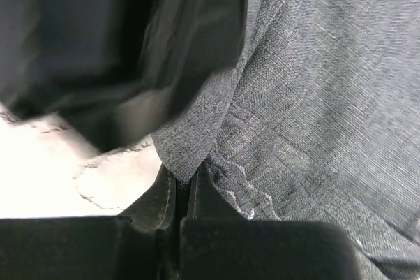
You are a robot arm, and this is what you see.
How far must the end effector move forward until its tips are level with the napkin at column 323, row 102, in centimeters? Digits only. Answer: 2.0
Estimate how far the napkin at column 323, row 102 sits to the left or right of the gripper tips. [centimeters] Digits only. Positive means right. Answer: +7.0
